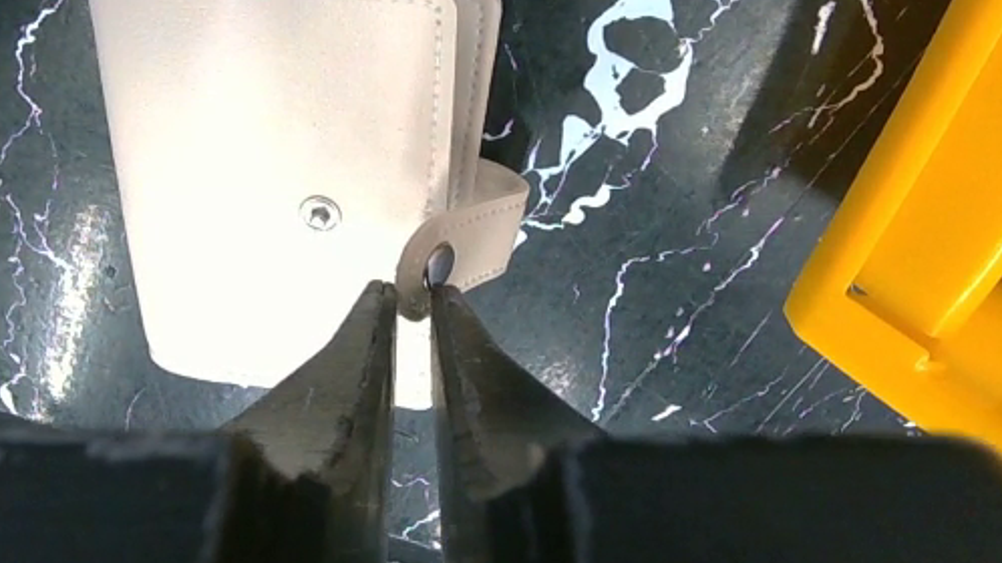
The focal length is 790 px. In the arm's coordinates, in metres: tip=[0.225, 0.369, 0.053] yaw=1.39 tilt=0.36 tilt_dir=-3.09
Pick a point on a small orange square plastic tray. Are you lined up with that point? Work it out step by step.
Small orange square plastic tray: pixel (906, 294)
Spot straight below the gripper: (415, 306)
Offset right in the picture: about 0.092 m
Offset up in the picture: about 0.003 m
Picture right, in the arm's axes = (cos(yaw), sin(yaw)) = (cos(1.39), sin(1.39)) = (0.180, 0.984)
Picture up, in the arm's axes = (-sin(yaw), cos(yaw)) = (-0.984, 0.180)
Move = offset right * picture right + offset up * picture up = 0.092 * (0.180, 0.984) + 0.003 * (-0.984, 0.180) = (0.014, 0.091) m
Goal = tip + move = (0.225, 0.369) + (0.014, 0.091) = (0.239, 0.460) m
Length of the move = sqrt(0.014^2 + 0.091^2) = 0.092 m
Lined up (within 0.02 m)? 0.092 >= 0.02, so no
